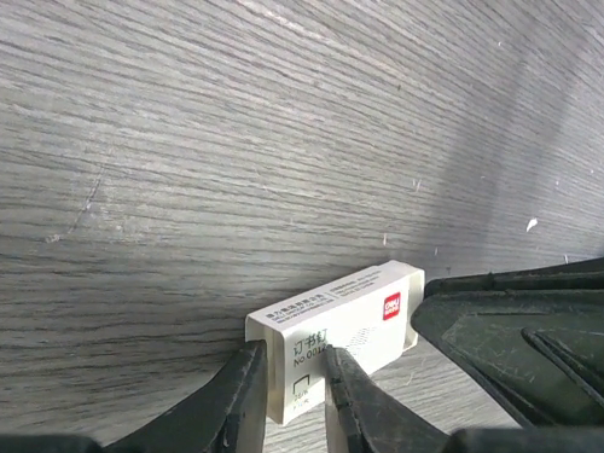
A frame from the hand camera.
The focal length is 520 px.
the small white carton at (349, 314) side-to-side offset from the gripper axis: Right by 1.7 centimetres.
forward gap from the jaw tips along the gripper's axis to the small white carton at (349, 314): 1.2 centimetres.
